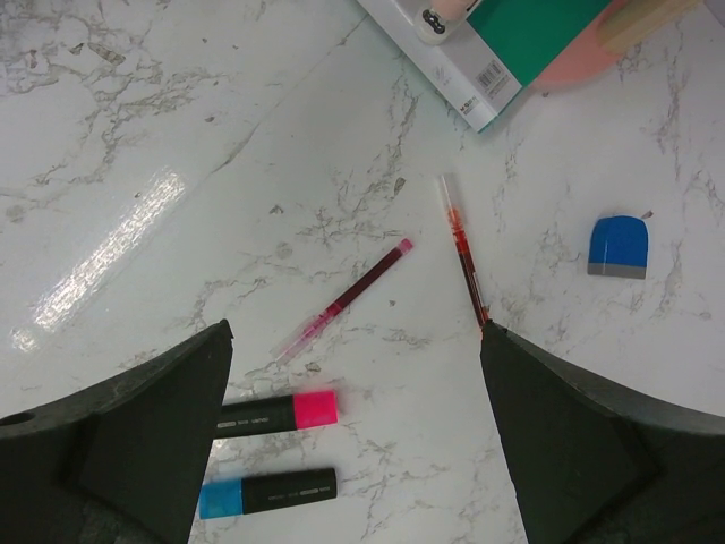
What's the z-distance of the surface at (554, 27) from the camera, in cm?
34.0

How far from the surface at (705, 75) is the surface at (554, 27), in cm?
17.3

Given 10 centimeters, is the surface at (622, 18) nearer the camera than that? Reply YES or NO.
NO

